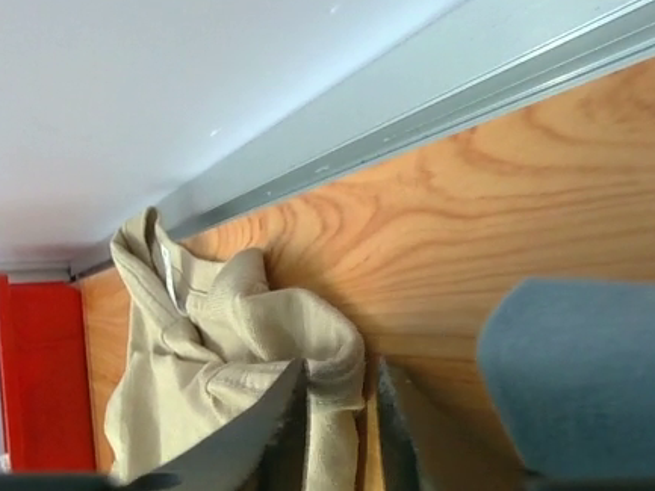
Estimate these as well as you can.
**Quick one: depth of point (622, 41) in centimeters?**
10

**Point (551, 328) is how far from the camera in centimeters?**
9

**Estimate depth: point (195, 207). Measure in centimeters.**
32

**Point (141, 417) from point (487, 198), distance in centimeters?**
26

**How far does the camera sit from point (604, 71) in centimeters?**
10

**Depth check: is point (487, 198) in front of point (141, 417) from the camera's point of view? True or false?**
True.

